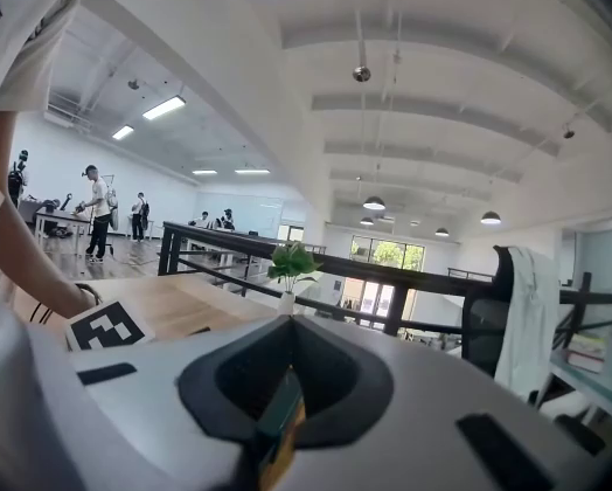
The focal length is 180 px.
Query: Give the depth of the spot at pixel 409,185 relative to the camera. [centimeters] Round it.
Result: Approximately 483 centimeters.
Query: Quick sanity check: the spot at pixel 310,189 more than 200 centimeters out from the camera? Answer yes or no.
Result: yes
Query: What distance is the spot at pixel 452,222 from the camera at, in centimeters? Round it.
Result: It's about 571 centimeters away.
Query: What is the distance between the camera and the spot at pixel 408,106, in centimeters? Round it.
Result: I'd say 236 centimeters.
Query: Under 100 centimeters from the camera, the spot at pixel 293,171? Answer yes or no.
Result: no
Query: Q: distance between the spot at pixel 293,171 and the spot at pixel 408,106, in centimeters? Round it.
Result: Looks like 235 centimeters.
